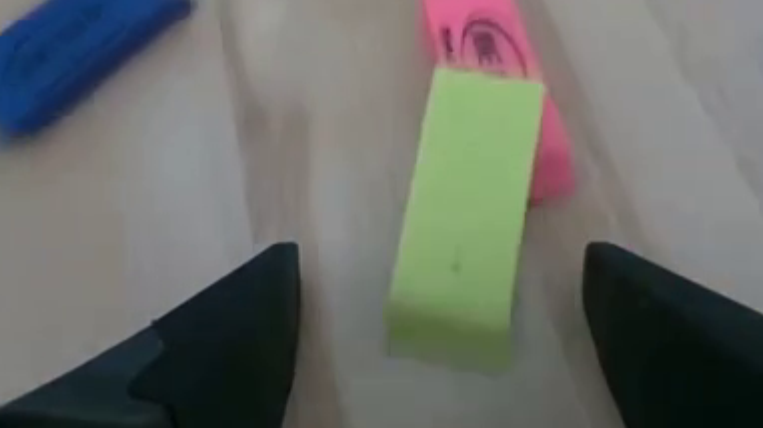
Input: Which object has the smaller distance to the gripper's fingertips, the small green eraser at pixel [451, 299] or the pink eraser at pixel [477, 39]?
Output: The small green eraser
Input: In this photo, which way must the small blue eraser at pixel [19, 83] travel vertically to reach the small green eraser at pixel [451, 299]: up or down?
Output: Down
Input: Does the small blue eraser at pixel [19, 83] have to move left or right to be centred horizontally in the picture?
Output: Right
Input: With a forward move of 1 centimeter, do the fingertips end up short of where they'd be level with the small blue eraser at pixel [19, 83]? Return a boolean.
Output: True
